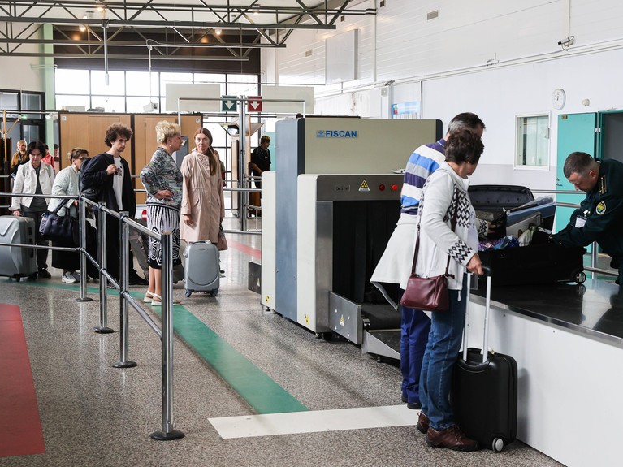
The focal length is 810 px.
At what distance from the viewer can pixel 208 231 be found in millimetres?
7658

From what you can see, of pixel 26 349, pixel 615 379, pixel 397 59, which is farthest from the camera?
pixel 397 59

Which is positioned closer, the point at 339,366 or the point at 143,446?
the point at 143,446

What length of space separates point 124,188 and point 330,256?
3174mm

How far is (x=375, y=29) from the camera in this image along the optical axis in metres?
19.6

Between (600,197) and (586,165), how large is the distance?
0.67 ft

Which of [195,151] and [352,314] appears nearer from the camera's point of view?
[352,314]

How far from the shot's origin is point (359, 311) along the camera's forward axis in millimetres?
5457

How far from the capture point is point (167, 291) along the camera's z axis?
3.89 meters

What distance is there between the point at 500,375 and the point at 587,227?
4.05 feet

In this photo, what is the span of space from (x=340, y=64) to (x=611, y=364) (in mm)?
18620

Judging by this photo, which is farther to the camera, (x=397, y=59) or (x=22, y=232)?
(x=397, y=59)

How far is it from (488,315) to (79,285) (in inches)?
243

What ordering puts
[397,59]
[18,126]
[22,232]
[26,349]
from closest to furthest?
[26,349] → [22,232] → [397,59] → [18,126]

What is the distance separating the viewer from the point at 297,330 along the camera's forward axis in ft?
21.4

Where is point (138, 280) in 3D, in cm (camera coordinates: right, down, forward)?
(-192, 52, 900)

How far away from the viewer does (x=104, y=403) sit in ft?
15.0

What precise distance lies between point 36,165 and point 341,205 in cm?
609

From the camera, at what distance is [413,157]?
14.4 ft

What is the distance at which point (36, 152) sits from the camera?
1048cm

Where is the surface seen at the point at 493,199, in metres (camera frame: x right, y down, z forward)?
(1.15, -0.21, 5.09)

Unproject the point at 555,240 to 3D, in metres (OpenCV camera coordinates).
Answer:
(1.37, 0.04, 4.53)

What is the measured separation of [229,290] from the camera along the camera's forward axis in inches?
336
